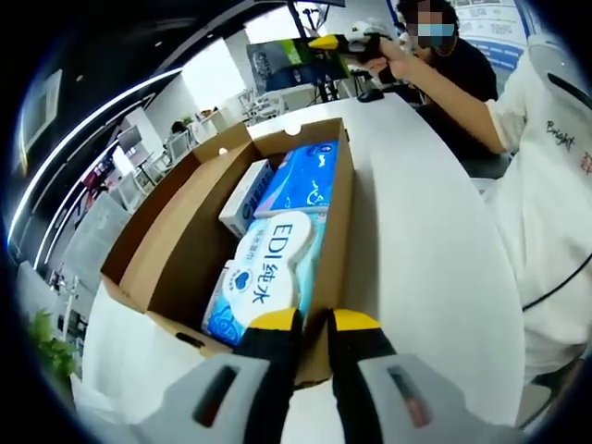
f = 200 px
the point at (264, 190) depth estimate: 25.3 cm
range to the point at (145, 192): 198.7 cm
the point at (181, 125)/the point at (257, 274) closer to camera: the point at (257, 274)
the point at (268, 116) depth: 271.9 cm
Euclidean the point at (181, 125)–the point at (145, 192): 113.4 cm
